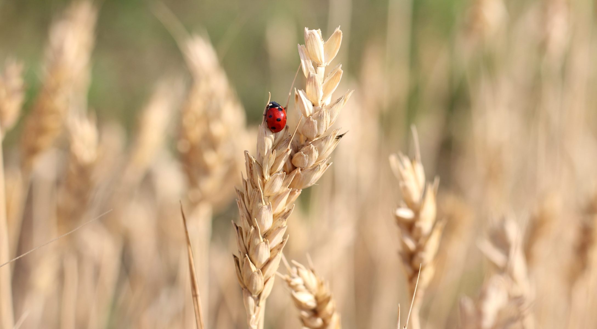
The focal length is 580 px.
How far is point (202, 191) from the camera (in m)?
0.262
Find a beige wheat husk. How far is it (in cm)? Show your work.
Pixel: (209, 126)
Opposite edges: (204, 38), (213, 203)
Size in the image = sqrt((213 - 204)**2 + (203 - 38)**2) = 165 px
Real size ~ 7.5 cm
Depth = focal length * real size / size in the image = 580 * 7.5 / 165 = 26.4 cm
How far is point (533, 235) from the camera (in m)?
0.257
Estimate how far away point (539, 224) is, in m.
0.256
